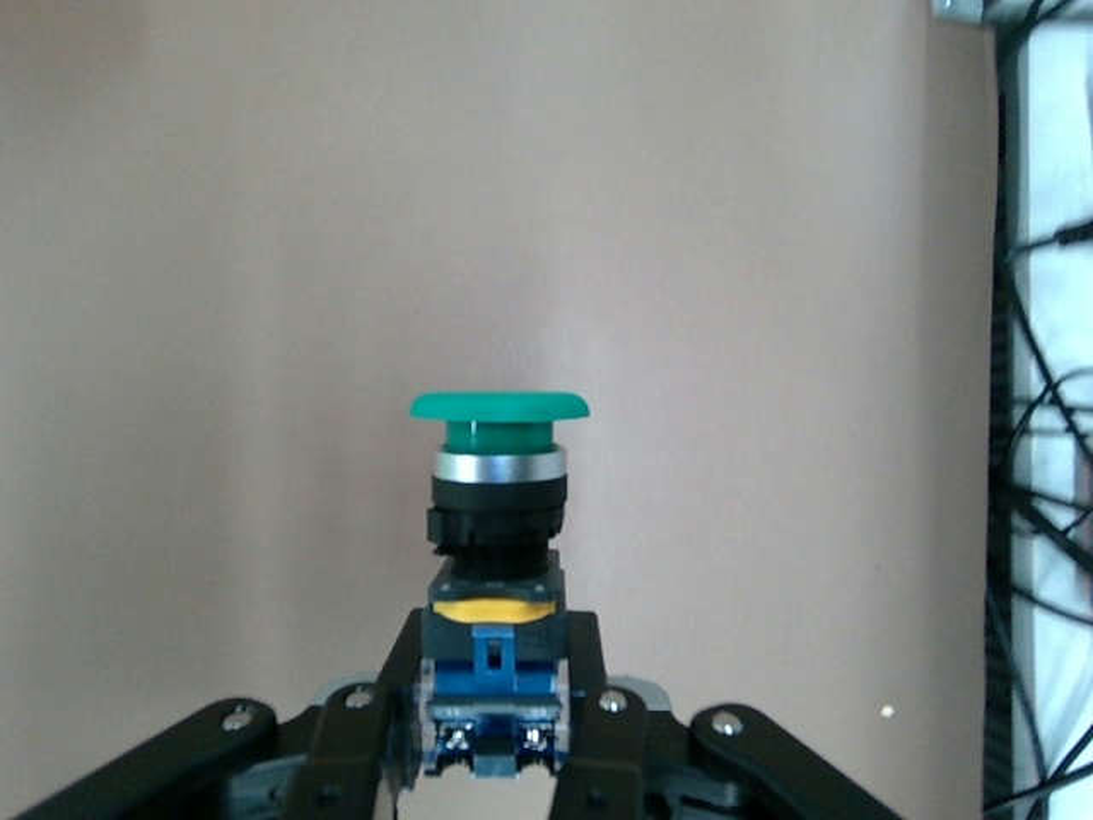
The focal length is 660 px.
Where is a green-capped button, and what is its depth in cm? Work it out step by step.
Position in the image: (487, 422)
Edge pixels: (499, 393), (499, 453)
Size in the image = 453 - 393 = 60 px
True size ≈ 1.2 cm
Distance = focal length × true size / size in the image = 660 × 1.2 / 60 = 13.2 cm
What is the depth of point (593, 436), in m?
0.361
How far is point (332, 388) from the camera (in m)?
0.353
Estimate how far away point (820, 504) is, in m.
0.368
